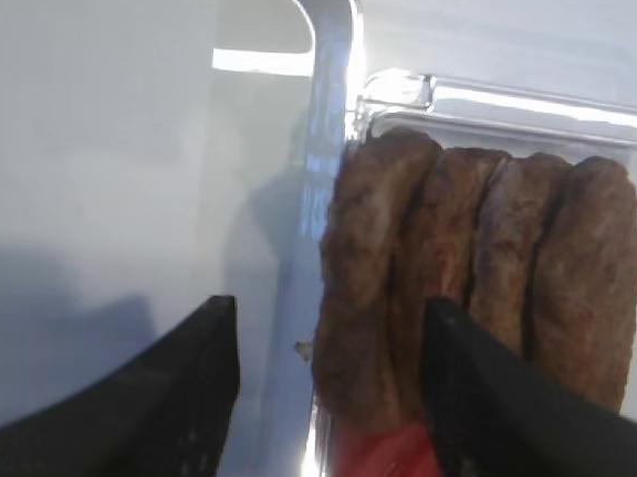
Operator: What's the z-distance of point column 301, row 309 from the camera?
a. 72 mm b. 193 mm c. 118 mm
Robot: b. 193 mm
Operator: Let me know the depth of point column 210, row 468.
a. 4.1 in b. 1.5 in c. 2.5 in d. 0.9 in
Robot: a. 4.1 in
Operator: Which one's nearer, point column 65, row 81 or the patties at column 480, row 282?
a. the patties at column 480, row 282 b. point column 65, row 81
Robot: a. the patties at column 480, row 282
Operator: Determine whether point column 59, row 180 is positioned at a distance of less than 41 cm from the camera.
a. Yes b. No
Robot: a. Yes
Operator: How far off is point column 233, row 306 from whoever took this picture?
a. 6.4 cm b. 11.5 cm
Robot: b. 11.5 cm
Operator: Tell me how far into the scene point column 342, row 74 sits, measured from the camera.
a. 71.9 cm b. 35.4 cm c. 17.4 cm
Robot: c. 17.4 cm
